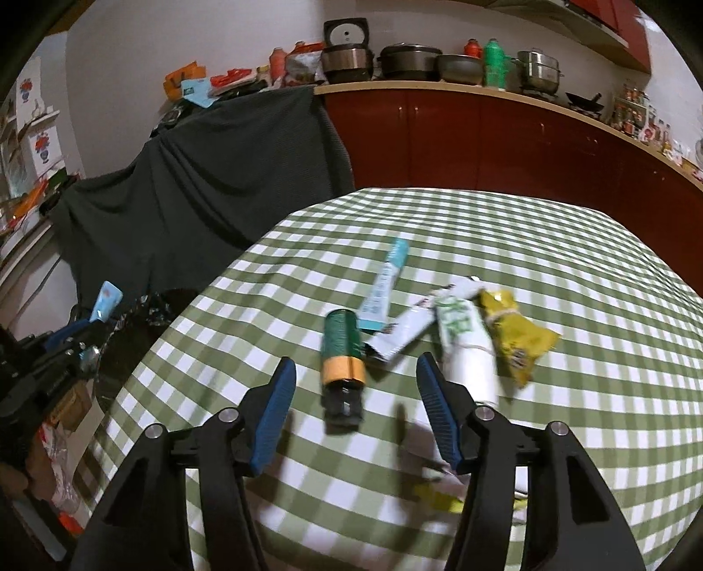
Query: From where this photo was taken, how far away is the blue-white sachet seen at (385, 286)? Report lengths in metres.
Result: 0.198
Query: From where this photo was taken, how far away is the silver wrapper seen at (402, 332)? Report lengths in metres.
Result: 0.157
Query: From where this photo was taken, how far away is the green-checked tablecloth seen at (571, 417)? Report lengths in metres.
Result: 0.114
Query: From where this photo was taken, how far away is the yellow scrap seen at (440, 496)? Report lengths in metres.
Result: 0.101
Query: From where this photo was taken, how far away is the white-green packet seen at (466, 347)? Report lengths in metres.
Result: 0.135
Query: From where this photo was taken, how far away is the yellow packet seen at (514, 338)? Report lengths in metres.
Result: 0.143
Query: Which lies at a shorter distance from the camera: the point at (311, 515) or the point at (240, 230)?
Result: point at (311, 515)
